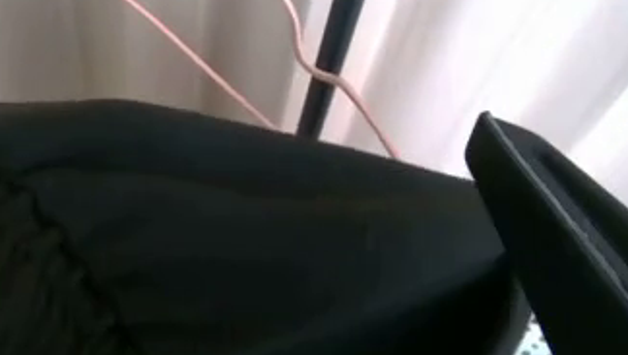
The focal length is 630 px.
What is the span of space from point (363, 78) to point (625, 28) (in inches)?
10.93

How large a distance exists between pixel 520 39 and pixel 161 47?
1.254 ft

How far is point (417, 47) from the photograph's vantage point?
0.752 metres

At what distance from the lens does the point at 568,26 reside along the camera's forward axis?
70.5 cm

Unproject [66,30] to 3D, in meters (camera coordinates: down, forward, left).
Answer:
(-0.161, 0.640, 0.268)

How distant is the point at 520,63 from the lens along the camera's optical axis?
28.77 inches

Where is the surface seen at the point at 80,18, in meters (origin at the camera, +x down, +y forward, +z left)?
(-0.170, 0.629, 0.248)

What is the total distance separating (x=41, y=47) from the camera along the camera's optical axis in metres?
0.650

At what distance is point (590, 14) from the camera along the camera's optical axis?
0.695 meters

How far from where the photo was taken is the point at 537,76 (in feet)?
2.502

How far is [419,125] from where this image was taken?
830mm

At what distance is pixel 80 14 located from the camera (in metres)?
0.626

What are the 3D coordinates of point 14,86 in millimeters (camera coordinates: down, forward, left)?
(-108, 688, 353)

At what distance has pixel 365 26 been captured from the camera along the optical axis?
2.427 ft
